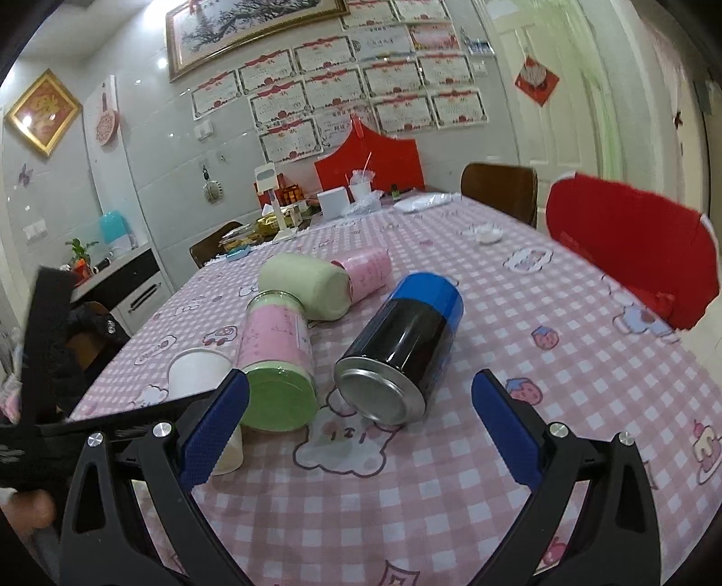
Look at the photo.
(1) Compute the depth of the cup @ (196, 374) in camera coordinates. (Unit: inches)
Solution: 7.1 inches
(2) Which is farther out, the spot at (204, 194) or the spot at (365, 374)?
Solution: the spot at (204, 194)
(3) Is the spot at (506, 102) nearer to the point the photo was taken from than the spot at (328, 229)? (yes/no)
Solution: no
